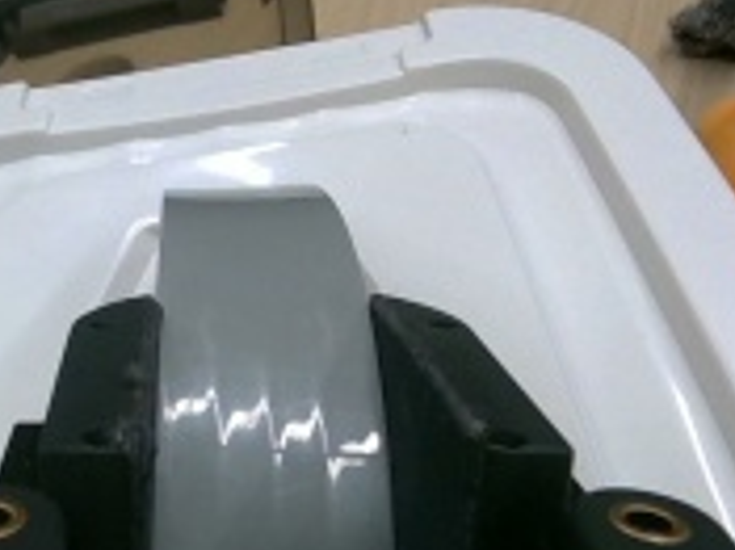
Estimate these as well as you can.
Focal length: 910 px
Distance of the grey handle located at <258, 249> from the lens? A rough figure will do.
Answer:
Around 118 mm.
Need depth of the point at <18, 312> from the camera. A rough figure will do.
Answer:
170 mm or so.
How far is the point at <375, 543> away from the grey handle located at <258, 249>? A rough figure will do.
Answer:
I get 44 mm.
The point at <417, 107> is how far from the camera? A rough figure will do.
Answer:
It's 200 mm away.
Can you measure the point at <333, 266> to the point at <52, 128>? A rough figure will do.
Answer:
111 mm
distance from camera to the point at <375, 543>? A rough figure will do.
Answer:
I'd estimate 88 mm.
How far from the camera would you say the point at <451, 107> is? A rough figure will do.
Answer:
Somewhere near 199 mm.
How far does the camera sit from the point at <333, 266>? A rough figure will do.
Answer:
Close to 114 mm.
